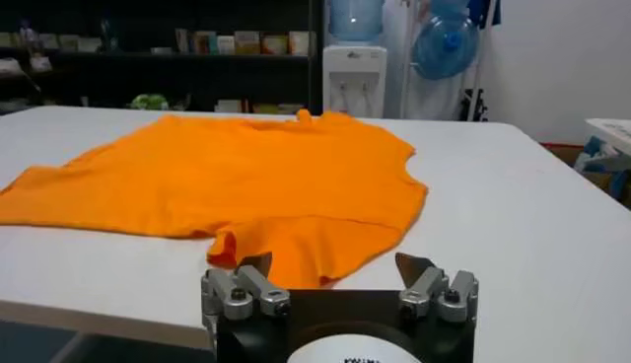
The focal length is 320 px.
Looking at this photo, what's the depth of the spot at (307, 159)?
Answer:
20.7 inches, roughly.
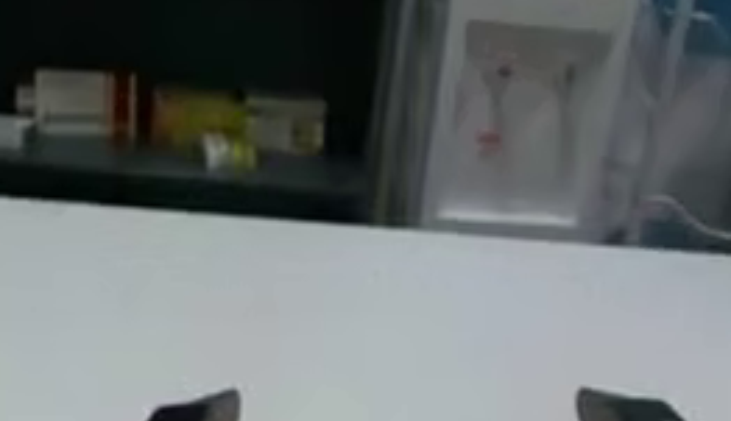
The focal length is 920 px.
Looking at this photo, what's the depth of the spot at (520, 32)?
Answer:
55.3 inches, roughly.
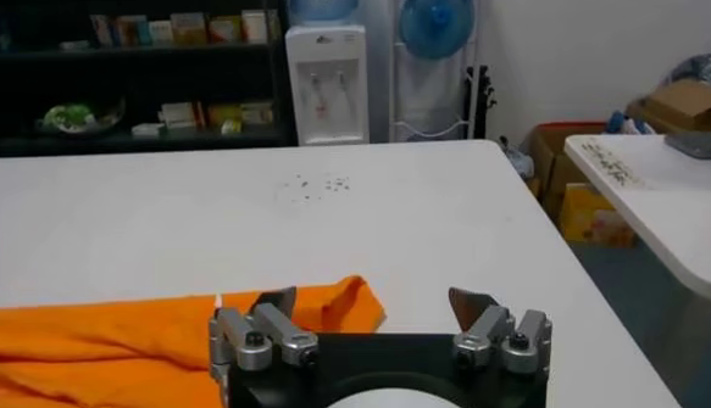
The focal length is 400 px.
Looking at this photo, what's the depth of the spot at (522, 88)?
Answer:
76.1 inches, roughly.
